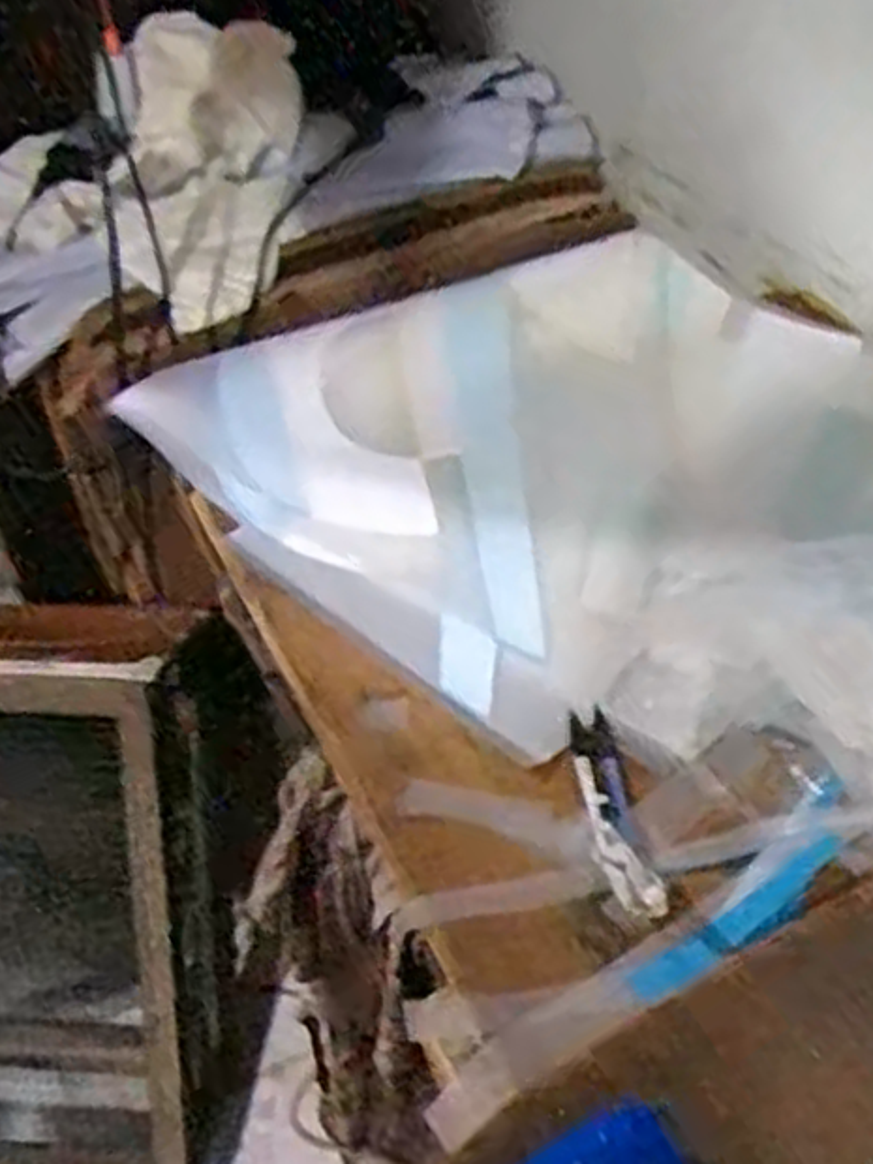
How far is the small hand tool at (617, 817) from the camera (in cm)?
79.9
